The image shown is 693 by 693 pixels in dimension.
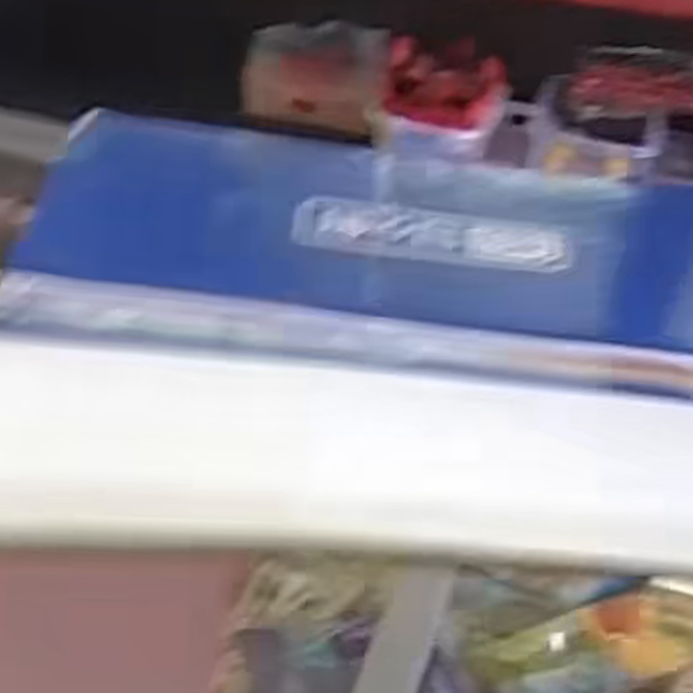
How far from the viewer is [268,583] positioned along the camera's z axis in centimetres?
77.7

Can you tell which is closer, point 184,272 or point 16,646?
point 16,646

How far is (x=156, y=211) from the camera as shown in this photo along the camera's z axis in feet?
1.79

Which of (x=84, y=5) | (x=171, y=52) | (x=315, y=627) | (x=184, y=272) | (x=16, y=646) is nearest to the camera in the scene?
(x=16, y=646)

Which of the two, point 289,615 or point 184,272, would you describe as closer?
point 184,272

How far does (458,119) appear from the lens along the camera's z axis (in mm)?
1832

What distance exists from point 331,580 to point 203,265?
312 millimetres

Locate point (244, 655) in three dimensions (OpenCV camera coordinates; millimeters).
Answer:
(-66, 198, 712)

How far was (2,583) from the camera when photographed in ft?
1.28

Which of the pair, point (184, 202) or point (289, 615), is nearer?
point (184, 202)

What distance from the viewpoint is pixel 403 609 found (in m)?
0.66

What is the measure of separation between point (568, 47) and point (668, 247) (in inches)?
53.35

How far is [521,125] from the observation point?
182.0 centimetres

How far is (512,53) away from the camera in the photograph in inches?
71.51

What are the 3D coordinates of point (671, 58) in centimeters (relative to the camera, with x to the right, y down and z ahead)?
(53.6, -47.7, 182.2)

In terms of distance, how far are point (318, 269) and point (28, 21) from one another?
2.01 meters

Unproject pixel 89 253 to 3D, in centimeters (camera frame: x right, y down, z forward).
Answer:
(-12.5, -4.5, 52.7)

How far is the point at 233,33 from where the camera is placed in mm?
2080

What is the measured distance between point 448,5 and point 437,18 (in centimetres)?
3.0

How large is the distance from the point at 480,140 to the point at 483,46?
6.53 inches

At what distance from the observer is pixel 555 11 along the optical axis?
5.877 feet

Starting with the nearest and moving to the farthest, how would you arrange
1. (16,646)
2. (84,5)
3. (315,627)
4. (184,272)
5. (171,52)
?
(16,646) → (184,272) → (315,627) → (171,52) → (84,5)

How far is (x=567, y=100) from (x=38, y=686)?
62.56 inches
